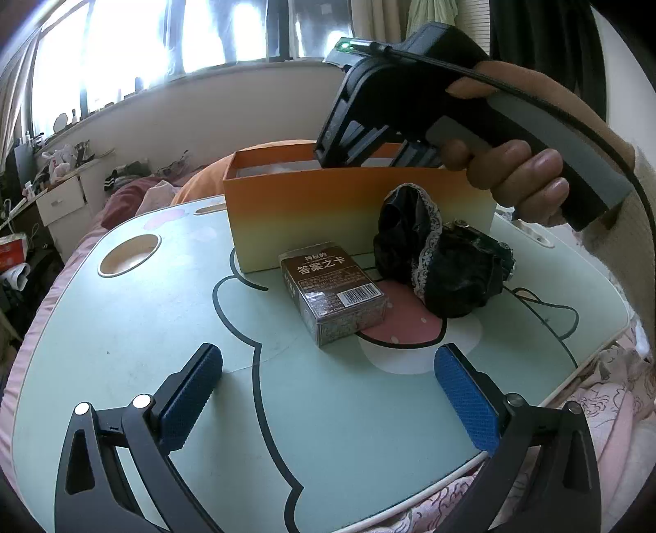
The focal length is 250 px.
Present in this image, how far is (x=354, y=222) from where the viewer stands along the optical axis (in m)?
0.174

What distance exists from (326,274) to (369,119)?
9.3cm

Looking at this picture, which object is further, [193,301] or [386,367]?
[193,301]

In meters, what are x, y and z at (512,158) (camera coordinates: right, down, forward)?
(0.087, -0.055, 0.085)

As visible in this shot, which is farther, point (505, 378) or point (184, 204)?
point (184, 204)

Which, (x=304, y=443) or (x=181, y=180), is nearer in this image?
(x=304, y=443)

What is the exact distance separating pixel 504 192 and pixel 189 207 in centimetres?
33.1

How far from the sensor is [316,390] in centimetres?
10.5

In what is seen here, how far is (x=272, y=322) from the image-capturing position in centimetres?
13.8

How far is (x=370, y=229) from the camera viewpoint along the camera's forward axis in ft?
0.592

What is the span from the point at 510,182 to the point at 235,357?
162 millimetres

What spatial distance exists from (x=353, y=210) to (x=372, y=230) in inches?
0.91

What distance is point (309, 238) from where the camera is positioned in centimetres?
17.5

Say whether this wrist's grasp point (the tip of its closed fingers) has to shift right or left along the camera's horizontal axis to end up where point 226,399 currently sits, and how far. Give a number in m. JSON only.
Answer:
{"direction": "left", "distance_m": 0.045}

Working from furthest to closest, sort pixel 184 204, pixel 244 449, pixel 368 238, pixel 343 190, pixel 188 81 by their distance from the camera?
pixel 188 81 → pixel 184 204 → pixel 368 238 → pixel 343 190 → pixel 244 449

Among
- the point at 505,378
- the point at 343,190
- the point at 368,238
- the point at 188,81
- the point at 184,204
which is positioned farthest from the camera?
the point at 188,81

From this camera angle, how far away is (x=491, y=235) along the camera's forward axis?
23.1 centimetres

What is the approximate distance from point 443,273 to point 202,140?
1501 millimetres

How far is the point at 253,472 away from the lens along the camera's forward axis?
2.84 inches

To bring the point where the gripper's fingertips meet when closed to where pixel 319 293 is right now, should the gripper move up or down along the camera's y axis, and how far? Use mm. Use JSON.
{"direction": "up", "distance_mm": 26}

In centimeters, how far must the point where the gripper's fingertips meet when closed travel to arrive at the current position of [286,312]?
3.0

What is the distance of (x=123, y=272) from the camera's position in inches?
6.79

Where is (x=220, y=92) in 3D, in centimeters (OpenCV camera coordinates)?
(-58.8, -101.3, 103.0)

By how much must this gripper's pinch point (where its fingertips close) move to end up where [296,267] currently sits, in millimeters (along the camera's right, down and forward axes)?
(-17, -39, 15)

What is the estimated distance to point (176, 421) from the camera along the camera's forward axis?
60 mm

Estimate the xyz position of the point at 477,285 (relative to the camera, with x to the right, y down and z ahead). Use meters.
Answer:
(0.081, 0.006, 0.119)
